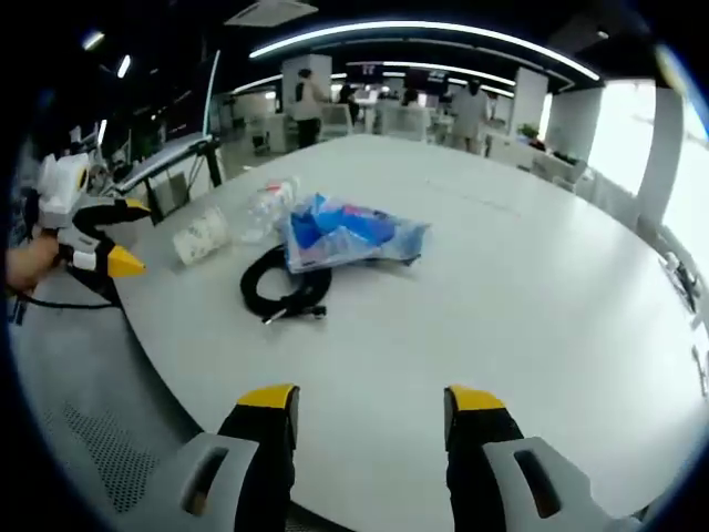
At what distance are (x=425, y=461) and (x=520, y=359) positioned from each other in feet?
0.445

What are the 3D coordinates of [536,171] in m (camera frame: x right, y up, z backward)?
(2.368, 1.469, -2.373)

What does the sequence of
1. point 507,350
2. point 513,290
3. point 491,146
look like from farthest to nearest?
point 491,146
point 513,290
point 507,350

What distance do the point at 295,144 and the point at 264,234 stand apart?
3.760 m

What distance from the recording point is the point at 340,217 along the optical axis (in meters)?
0.303

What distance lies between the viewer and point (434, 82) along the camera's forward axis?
2201 mm

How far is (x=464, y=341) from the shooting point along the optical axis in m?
0.206

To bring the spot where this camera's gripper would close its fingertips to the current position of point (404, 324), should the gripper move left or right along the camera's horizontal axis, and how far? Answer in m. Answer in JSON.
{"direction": "right", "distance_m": 0.026}

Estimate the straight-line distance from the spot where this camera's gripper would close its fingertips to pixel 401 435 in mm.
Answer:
66

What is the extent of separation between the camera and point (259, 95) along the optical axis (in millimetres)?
3224

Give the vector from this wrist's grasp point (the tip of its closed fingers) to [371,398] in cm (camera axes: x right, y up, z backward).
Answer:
(-0.7, -4.1, -4.0)

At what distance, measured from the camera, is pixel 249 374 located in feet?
0.573

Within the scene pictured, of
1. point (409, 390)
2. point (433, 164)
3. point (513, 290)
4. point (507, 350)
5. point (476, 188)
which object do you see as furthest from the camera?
point (433, 164)

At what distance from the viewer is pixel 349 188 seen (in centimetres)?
45.9

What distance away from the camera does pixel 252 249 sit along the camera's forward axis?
0.993 feet

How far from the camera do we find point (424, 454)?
13.1 cm

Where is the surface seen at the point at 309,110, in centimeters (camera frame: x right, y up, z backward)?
(-75.9, 223.0, -248.9)

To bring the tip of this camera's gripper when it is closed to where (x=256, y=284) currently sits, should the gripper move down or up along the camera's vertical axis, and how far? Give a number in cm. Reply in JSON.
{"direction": "up", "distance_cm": 4.7}

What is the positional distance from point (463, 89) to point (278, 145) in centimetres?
306.6

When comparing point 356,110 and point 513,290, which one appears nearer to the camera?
point 513,290

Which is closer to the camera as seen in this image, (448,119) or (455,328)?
(455,328)

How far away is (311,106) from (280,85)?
6.019ft

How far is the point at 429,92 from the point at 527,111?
3316mm

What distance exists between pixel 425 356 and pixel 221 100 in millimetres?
5613

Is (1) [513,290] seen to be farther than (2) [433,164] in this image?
No

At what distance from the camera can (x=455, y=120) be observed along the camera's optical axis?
2.162m

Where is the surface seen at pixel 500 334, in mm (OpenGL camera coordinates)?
(140, -60, -211)
